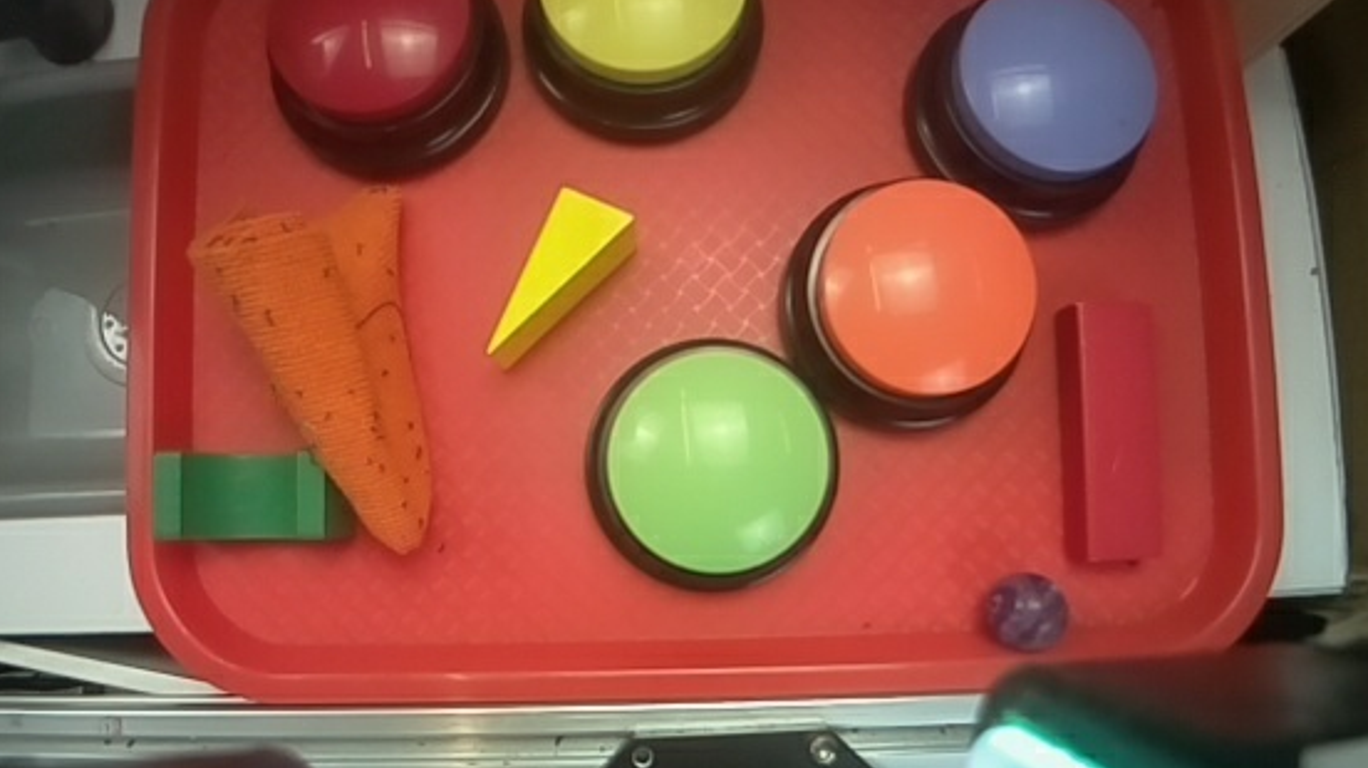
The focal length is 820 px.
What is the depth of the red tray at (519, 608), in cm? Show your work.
True span ≈ 40.9 cm
Edges: (135, 302), (1265, 302)
Span in the image = 1265 - 135 = 1130 px
Distance = focal length · true span / span in the image = 820 · 40.9 / 1130 = 29.7 cm
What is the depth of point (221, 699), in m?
0.282
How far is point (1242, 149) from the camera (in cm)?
29.1
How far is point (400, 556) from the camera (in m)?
0.287
